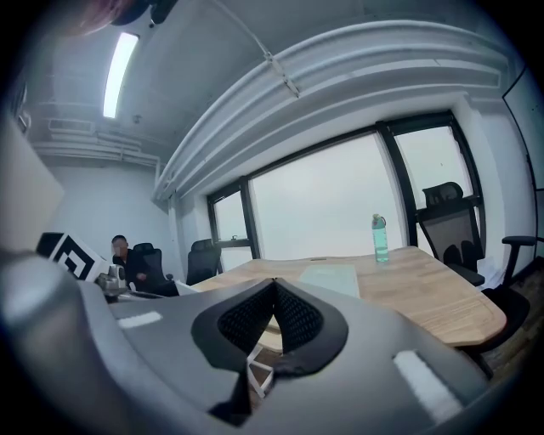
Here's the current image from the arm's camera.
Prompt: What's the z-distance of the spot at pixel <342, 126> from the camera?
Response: 88.9 centimetres.

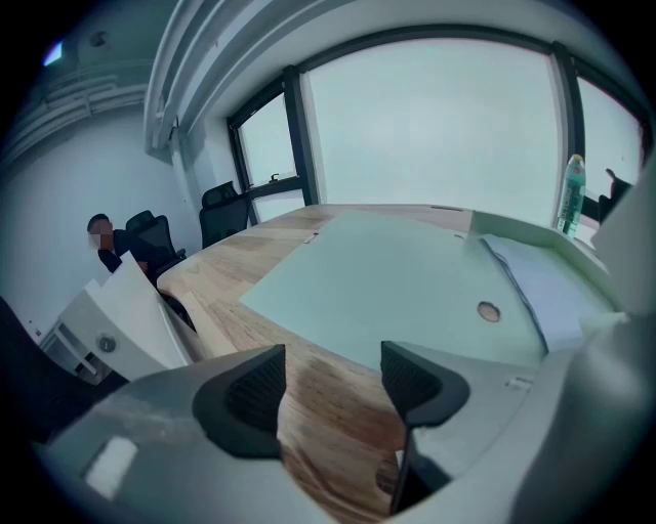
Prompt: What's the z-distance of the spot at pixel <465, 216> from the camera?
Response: 39.0 centimetres.

